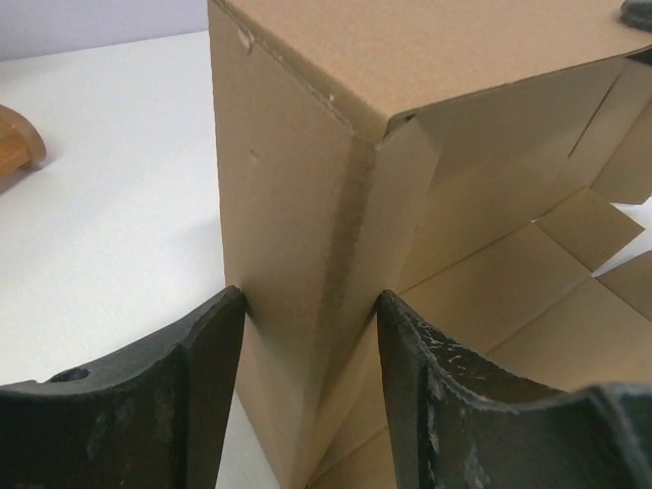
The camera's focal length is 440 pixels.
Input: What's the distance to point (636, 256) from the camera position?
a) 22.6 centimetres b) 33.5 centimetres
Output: b
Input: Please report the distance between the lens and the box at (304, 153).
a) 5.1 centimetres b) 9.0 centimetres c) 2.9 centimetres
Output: b
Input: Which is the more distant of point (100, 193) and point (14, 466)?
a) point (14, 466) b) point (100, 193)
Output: b
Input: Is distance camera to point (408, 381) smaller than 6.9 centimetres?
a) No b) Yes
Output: a
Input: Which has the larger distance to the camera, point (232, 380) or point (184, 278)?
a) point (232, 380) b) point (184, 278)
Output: b
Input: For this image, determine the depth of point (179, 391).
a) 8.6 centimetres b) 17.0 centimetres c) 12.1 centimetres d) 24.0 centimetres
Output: a
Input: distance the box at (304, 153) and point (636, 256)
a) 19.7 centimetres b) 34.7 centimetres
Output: b
